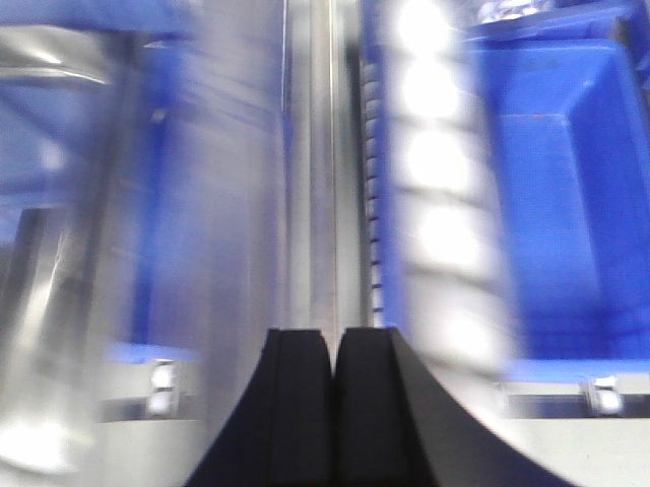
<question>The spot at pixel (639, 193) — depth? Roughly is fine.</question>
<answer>64cm</answer>
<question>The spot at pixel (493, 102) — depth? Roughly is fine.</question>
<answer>81cm</answer>
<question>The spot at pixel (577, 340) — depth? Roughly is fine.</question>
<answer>69cm</answer>
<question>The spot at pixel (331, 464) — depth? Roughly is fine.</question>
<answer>7cm</answer>
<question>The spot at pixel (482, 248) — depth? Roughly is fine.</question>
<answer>23cm</answer>
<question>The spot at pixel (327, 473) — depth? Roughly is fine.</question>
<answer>7cm</answer>
